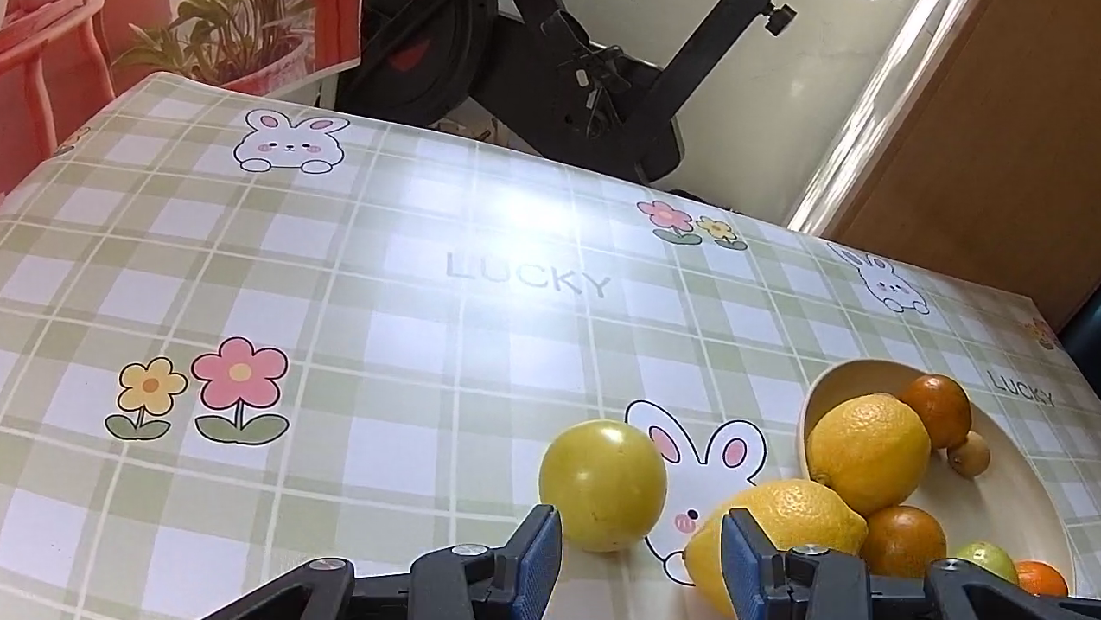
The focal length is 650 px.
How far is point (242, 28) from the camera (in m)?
0.721
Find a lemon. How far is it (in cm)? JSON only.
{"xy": [870, 450], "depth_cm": 25.9}
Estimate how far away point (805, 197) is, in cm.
129.2
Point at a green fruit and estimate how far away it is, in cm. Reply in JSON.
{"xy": [601, 473], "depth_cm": 21.3}
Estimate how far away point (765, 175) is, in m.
1.290
